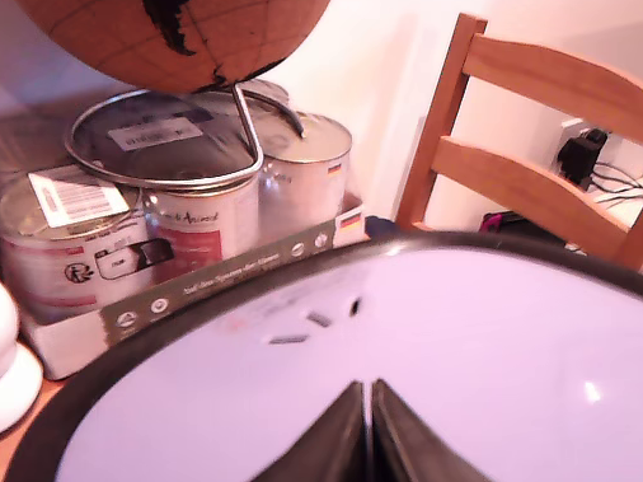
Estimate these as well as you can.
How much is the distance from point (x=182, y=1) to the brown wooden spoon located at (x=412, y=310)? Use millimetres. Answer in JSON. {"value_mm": null}
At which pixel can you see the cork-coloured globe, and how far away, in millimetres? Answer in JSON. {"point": [175, 13], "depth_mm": 383}
